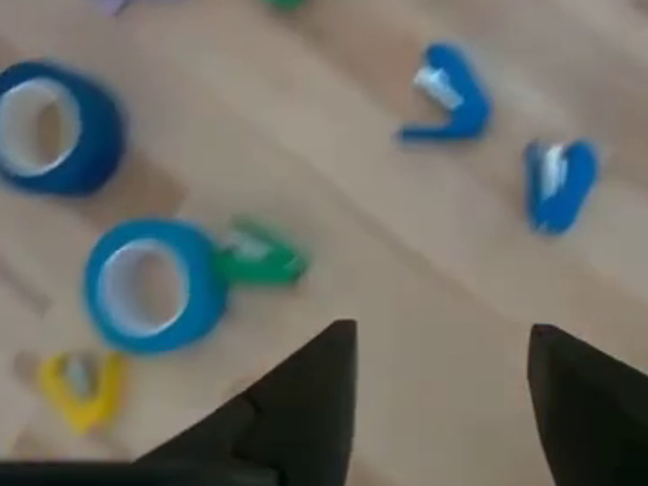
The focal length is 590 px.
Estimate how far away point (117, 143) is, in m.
0.283
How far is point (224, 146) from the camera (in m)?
0.280
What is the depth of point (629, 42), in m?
0.249
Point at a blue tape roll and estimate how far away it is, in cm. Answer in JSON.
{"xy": [35, 87], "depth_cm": 26.8}
